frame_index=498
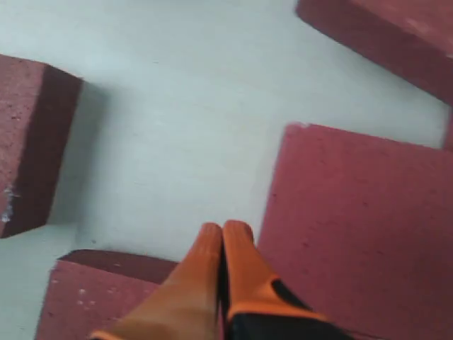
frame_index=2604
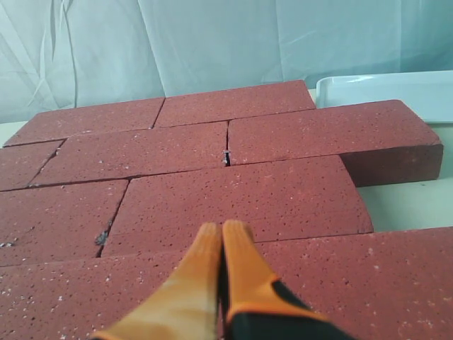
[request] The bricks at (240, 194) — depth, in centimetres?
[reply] 35.4 cm
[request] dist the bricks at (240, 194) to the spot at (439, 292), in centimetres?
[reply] 18.1 cm
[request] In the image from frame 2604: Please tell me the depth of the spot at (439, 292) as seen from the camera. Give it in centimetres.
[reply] 23.8 cm
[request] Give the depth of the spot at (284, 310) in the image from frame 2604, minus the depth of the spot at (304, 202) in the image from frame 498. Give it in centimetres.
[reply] -14.5 cm
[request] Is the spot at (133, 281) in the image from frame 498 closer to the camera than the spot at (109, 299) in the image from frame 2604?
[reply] yes
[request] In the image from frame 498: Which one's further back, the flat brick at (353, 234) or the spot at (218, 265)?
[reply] the flat brick at (353, 234)
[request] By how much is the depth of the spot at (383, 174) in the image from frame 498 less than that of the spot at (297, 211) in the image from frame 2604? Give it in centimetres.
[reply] 11.2 cm
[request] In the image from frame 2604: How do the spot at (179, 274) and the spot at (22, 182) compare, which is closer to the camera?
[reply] the spot at (179, 274)
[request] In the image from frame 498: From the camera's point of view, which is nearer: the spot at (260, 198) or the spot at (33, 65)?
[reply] the spot at (33, 65)
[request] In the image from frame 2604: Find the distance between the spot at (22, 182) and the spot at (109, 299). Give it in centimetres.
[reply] 24.6 cm
